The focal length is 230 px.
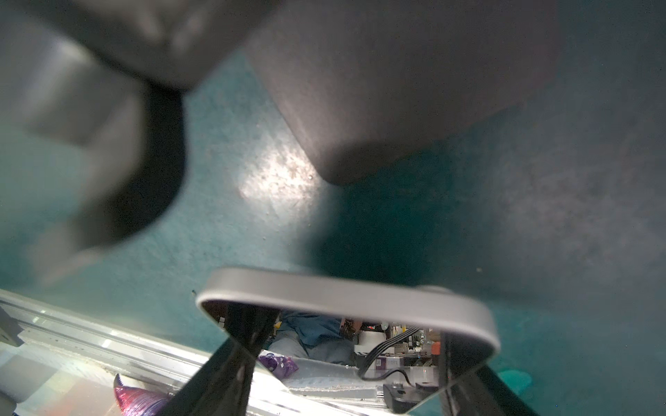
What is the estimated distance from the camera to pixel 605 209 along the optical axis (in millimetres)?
75

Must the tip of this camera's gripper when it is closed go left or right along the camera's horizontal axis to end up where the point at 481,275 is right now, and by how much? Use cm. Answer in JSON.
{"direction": "right", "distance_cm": 5.6}

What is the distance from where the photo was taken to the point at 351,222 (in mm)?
96

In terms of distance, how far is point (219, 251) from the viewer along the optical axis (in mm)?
125

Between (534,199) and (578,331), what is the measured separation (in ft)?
0.219

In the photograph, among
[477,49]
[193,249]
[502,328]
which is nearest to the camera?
[477,49]

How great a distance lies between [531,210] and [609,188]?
21mm

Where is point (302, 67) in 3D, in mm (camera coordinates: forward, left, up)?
(70, 13, 37)

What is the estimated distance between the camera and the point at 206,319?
161mm

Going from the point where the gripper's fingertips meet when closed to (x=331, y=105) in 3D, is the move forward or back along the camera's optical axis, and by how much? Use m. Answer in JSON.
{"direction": "back", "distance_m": 0.021}

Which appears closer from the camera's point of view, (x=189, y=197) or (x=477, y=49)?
(x=477, y=49)

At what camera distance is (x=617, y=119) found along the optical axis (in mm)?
64

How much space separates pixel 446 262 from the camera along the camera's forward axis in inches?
3.78

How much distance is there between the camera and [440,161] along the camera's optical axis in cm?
7.9

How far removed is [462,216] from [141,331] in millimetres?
257

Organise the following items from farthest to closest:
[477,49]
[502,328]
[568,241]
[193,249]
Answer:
[193,249] → [502,328] → [568,241] → [477,49]

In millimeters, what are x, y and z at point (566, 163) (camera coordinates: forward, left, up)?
(71, -67, 11)

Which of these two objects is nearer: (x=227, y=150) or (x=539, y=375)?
(x=227, y=150)

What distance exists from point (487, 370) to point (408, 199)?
0.058 m

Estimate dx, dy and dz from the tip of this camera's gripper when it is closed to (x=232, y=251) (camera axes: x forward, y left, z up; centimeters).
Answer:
(2.8, 5.8, 2.5)

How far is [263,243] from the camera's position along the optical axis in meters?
0.114

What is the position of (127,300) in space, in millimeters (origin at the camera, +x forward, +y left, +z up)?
(174, 163, -70)

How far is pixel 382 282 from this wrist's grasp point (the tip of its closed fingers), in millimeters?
27

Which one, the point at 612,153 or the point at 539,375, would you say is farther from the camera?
the point at 539,375

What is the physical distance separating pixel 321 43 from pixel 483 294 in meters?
0.108

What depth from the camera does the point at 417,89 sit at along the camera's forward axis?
2.66 inches

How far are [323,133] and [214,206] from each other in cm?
6.7
